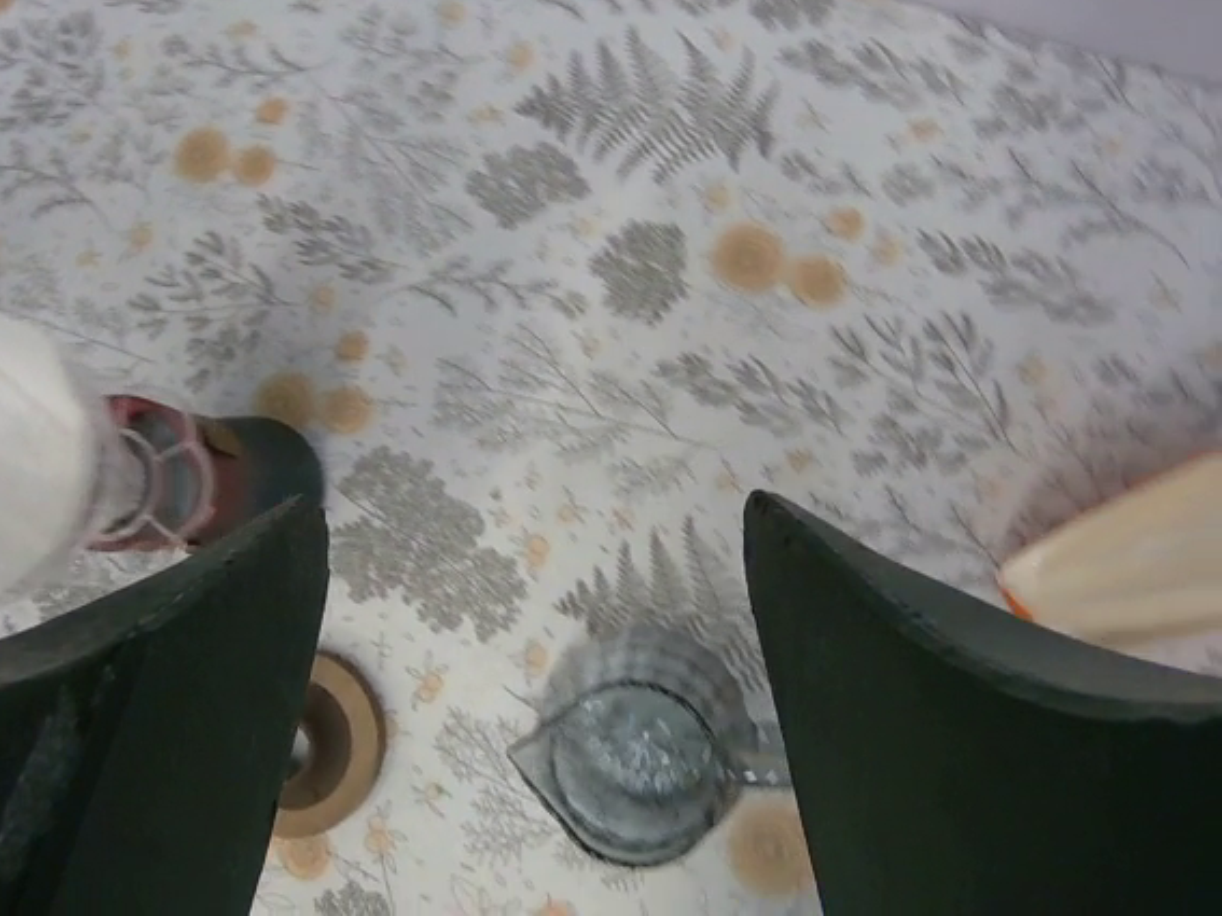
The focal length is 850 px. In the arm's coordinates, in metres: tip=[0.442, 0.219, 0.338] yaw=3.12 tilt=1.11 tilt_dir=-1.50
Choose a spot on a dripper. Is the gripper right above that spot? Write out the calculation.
Dripper: at (645, 748)
Spot straight below the gripper: (646, 576)
Gap right in the image ≈ -0.003 m
Gap up in the image ≈ -0.089 m
Image right, in the arm's axes = (cos(yaw), sin(yaw)) = (cos(3.12), sin(3.12)) = (-1.000, 0.022)
Image up, in the arm's axes = (-sin(yaw), cos(yaw)) = (-0.022, -1.000)
Move = gap right × image right + gap up × image up = -0.003 × (-1.000, 0.022) + (-0.089) × (-0.022, -1.000) = (0.005, 0.089) m
Target = tip + move = (0.442, 0.219) + (0.005, 0.089) = (0.447, 0.308) m
Distance to move = √(0.005² + 0.089²) = 0.089 m
Lined up (within 0.02 m)? 0.089 ≥ 0.02, so no
